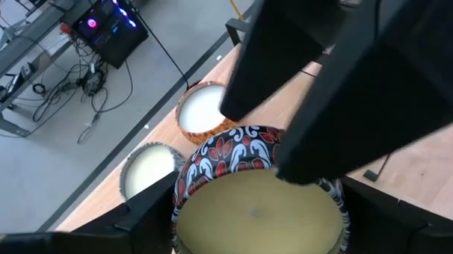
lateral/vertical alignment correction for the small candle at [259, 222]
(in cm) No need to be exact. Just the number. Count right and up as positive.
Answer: (+0, -1)
